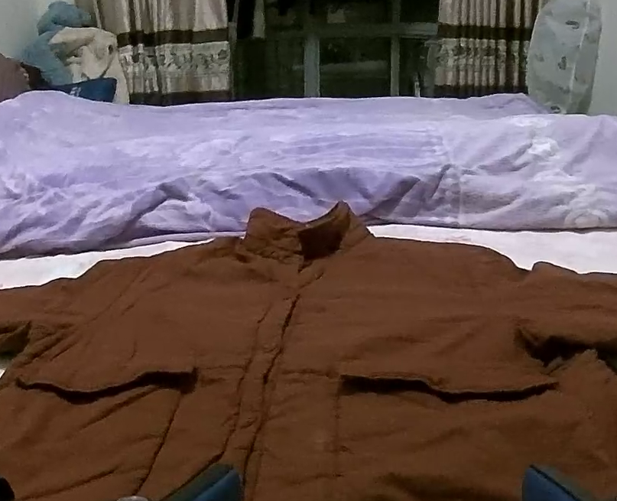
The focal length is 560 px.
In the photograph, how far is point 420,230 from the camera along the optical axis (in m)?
0.500

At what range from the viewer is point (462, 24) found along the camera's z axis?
2.605 meters

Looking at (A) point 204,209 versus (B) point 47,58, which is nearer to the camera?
(A) point 204,209

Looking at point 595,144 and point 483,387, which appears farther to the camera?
point 595,144

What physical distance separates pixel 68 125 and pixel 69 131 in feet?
0.259

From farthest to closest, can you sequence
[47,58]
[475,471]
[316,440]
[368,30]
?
[368,30], [47,58], [316,440], [475,471]

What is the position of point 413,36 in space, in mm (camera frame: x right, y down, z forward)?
(632, -1392, 3444)

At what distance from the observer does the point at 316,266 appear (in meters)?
0.403

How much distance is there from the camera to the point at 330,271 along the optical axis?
39.0 cm

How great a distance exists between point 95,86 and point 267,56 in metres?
1.425

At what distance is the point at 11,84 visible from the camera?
2154 mm

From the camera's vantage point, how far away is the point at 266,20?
3.429 meters

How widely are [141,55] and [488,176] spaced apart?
2427 mm

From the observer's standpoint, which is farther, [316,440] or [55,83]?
[55,83]

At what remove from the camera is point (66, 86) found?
2.528 metres

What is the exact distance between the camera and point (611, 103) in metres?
2.215

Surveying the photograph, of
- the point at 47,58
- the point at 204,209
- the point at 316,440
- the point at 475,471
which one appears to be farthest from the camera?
the point at 47,58

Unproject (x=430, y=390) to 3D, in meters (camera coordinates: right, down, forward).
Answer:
(0.052, 0.060, 0.237)

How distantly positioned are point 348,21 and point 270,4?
0.503 m

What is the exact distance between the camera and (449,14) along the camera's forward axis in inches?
102.38

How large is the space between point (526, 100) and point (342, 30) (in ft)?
5.366

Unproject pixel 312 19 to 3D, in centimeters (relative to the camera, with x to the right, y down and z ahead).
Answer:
(-0.8, -147.0, 341.4)

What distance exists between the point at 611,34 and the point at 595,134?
197.0 cm
